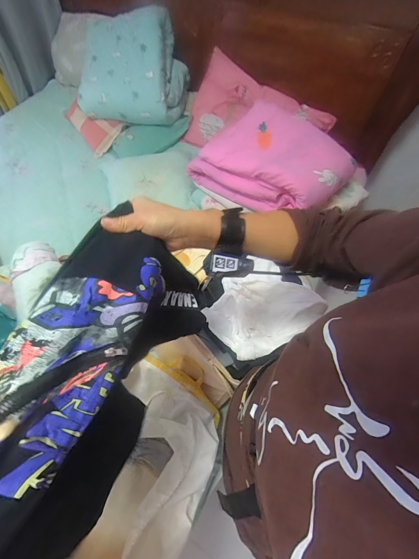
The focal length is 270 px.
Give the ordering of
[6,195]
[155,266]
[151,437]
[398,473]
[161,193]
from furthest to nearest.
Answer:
1. [6,195]
2. [161,193]
3. [151,437]
4. [155,266]
5. [398,473]

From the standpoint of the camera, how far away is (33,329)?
0.931 feet

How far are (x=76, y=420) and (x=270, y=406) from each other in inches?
8.38

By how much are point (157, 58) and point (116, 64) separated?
0.594 ft

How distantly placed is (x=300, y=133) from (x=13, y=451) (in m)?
0.958

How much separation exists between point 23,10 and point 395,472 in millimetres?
1996

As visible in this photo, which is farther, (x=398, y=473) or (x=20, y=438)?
(x=20, y=438)

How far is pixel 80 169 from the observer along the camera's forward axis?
1.249 meters

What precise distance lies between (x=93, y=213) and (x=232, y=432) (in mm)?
1000

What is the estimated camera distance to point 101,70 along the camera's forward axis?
1147 mm

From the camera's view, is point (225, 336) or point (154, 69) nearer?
point (225, 336)

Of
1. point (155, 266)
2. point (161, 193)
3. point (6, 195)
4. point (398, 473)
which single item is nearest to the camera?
point (398, 473)

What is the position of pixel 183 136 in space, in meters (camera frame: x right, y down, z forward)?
(-0.129, -0.701, 1.312)

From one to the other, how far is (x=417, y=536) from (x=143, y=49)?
1.461 metres

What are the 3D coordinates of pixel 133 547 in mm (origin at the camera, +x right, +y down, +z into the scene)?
(-145, 510, 512)

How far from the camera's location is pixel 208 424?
0.727 meters

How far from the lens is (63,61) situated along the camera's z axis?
4.383ft

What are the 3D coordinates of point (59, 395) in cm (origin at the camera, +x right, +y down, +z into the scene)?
(-15.4, 12.0, 27.7)

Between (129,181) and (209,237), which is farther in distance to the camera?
(129,181)

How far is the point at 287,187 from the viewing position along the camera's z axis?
0.762 m

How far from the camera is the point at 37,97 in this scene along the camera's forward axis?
1.396 m

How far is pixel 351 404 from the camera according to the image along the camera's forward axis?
23.2cm

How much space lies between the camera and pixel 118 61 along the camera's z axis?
111.5 cm
